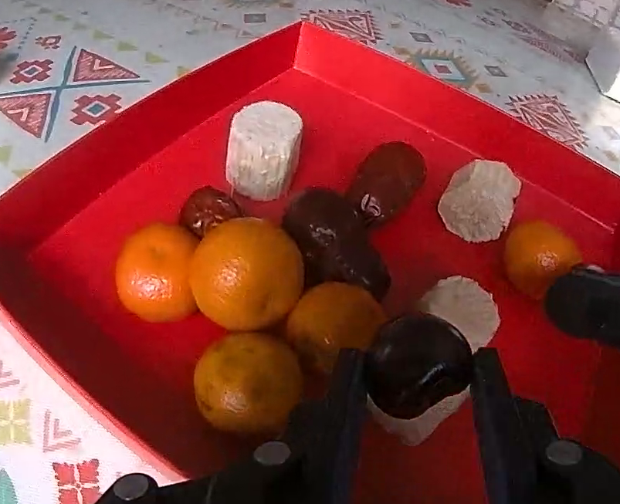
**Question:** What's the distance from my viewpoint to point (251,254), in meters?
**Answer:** 0.136 meters

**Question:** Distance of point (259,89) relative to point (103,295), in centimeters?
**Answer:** 15.9 centimeters

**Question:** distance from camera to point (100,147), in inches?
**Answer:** 7.3 inches

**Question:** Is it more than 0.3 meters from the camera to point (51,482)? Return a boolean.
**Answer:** false

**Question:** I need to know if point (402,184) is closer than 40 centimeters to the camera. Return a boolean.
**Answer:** true

